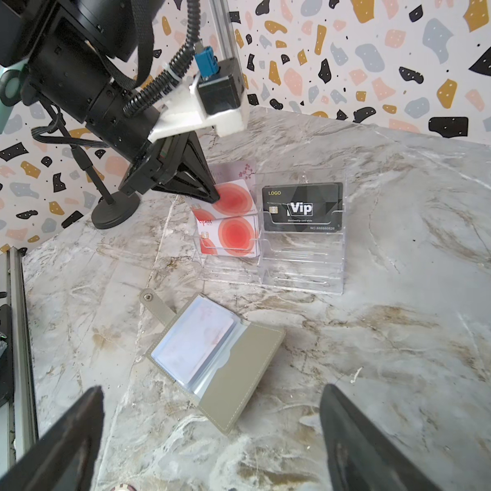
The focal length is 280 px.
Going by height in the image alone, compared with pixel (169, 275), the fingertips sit lower.
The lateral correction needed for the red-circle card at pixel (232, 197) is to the right.
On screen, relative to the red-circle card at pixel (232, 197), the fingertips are lower.
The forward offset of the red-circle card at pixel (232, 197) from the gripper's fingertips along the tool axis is 11 in.
